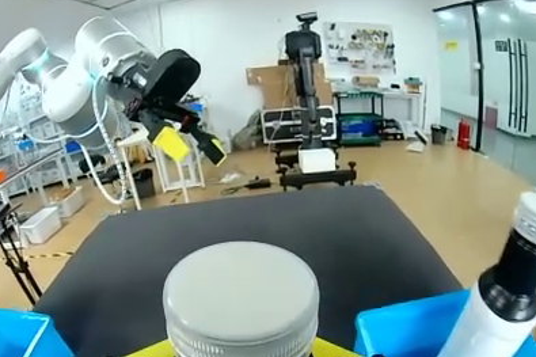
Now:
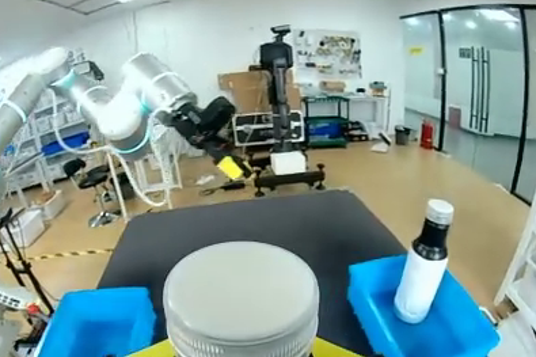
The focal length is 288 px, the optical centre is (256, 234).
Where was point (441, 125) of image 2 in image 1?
[479, 124]
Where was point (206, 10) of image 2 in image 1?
[231, 3]
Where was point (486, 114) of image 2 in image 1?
[525, 112]
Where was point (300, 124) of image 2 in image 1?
[332, 121]
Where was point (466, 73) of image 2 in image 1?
[503, 68]
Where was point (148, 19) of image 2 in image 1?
[173, 13]
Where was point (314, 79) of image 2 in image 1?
[346, 74]
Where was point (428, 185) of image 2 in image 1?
[463, 187]
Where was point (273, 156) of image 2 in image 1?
[301, 153]
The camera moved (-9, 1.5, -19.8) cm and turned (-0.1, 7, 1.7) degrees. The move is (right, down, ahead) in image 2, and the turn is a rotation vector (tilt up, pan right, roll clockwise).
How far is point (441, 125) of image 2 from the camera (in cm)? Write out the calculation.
In image 1: (479, 124)
Lens distortion: too large to triangulate
Depth ≈ 341.0 cm
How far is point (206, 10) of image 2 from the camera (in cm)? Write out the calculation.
In image 1: (231, 3)
Lens distortion: too large to triangulate
Depth ≈ 318.9 cm
